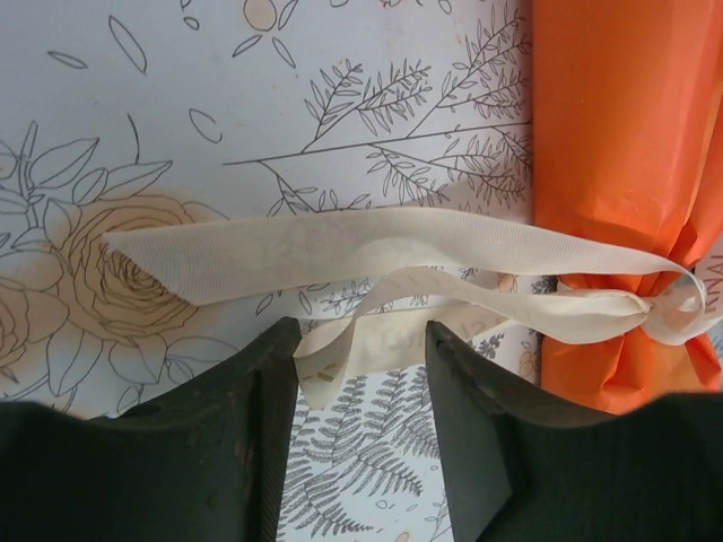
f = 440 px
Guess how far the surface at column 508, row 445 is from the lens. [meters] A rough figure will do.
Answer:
0.06 m
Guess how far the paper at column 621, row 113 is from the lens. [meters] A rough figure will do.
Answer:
0.14 m
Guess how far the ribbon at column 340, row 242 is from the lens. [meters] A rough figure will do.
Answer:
0.15 m
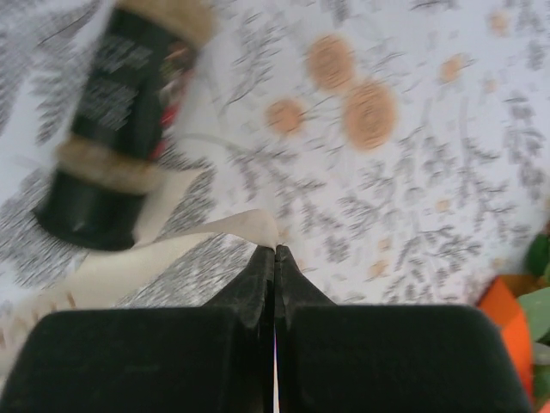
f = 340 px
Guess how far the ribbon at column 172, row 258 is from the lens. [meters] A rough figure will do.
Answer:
0.18 m
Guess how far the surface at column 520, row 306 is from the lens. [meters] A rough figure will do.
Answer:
0.27 m
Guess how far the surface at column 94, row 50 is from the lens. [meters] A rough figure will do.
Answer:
0.14 m
